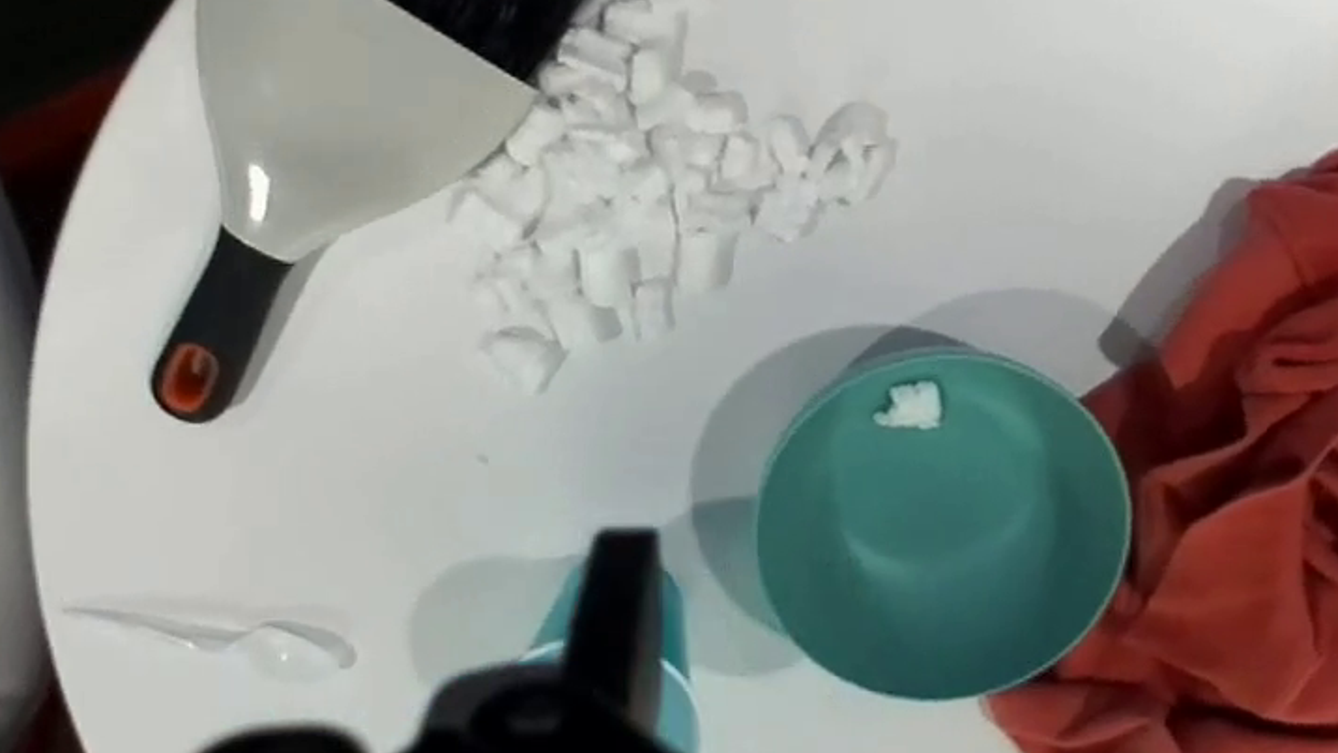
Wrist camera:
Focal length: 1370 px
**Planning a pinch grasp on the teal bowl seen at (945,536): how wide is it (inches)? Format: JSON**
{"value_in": 6.8}

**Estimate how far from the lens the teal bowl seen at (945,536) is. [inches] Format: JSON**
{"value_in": 27.3}

